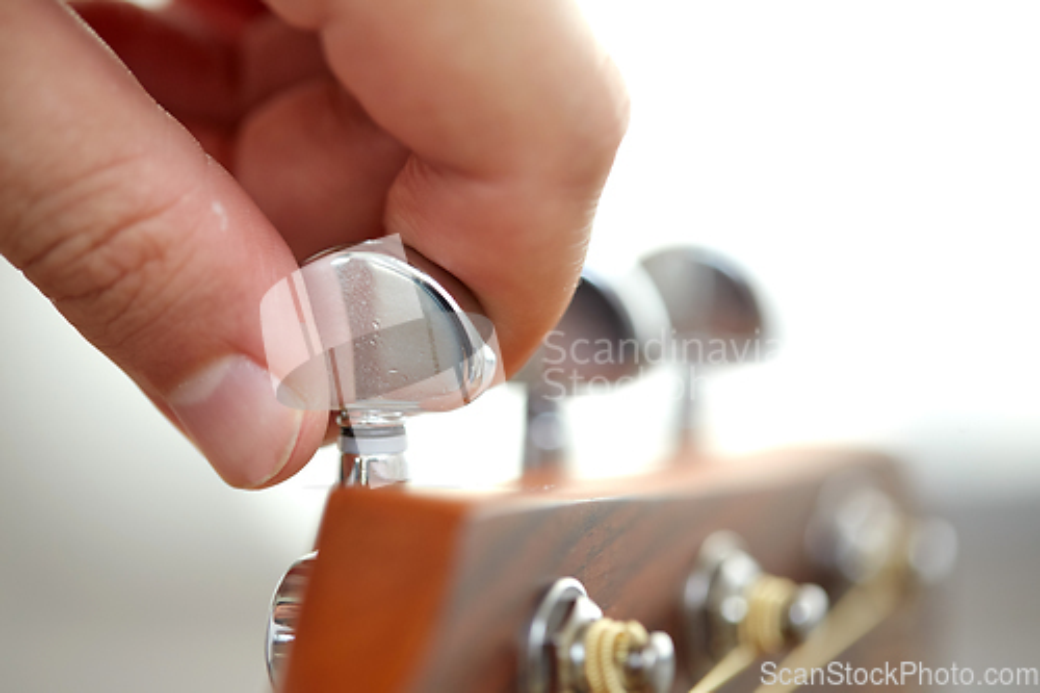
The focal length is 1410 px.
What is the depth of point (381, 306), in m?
0.134
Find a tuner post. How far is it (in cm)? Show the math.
Location: (743, 606)
Endpoints: (685, 598), (822, 619)
Size in pixels = √((822 − 685)² + (619 − 598)²) = 139 px
Physical size ≈ 1.7 cm
Depth = focal length × physical size / size in pixels = 1410 × 1.7 / 139 = 17.2 cm
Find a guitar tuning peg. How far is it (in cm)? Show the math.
Location: (369, 371)
Endpoints: (277, 679), (402, 246)
Size in pixels = √((402 − 277)² + (679 − 246)²) = 451 px
Physical size ≈ 4.4 cm
Depth = focal length × physical size / size in pixels = 1410 × 4.4 / 451 = 13.8 cm
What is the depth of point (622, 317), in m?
0.207
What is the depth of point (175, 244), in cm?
14.0
